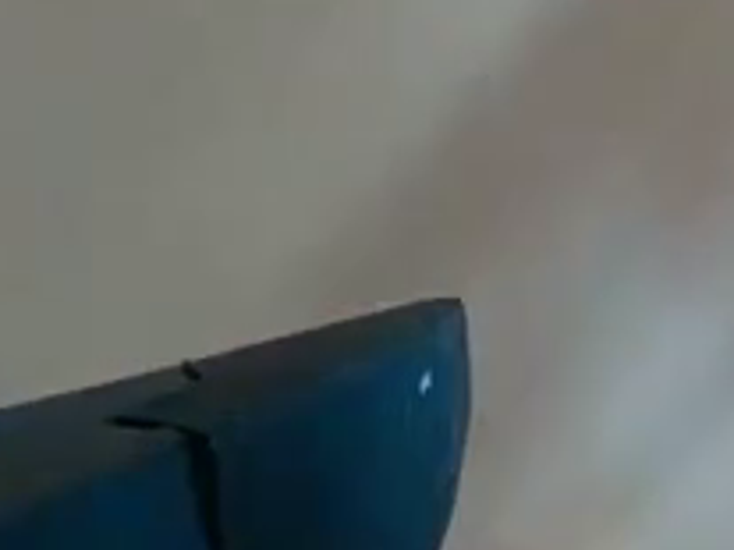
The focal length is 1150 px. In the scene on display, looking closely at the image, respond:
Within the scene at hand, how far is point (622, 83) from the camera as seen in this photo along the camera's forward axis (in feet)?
0.641

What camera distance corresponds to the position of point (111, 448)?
0.229ft

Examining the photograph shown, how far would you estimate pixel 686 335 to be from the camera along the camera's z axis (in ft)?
0.748

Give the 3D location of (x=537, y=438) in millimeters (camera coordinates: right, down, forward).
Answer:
(33, 31, 225)

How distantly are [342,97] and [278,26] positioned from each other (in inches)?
0.59

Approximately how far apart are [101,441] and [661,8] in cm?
14.7

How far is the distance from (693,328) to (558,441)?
3.5 cm

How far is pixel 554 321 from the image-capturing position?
0.213 m

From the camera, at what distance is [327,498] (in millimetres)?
80

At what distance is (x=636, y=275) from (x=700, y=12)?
0.052m

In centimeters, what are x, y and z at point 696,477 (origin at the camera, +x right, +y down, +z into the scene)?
(7.2, 4.5, 24.9)

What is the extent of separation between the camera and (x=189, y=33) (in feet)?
0.546

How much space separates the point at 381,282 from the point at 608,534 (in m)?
0.087

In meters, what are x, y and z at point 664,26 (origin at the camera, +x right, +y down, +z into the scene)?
(0.051, -0.043, 0.193)

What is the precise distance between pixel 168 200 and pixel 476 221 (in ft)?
0.166

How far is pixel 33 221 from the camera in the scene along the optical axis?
0.172m

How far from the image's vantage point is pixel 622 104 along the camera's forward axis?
0.649 ft

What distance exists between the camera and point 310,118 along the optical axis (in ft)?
0.586
